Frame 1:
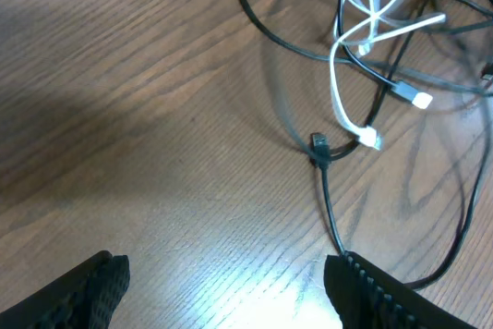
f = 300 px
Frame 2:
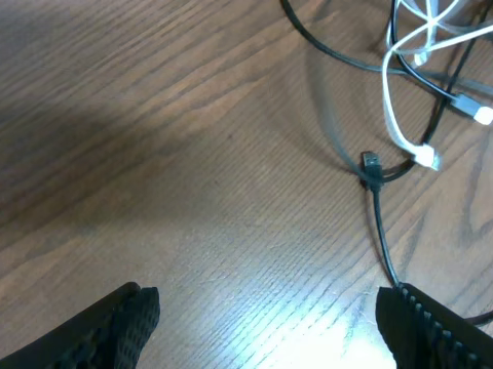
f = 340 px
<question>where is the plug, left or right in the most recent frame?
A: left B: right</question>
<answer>B</answer>
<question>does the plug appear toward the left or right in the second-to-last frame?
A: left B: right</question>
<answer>B</answer>
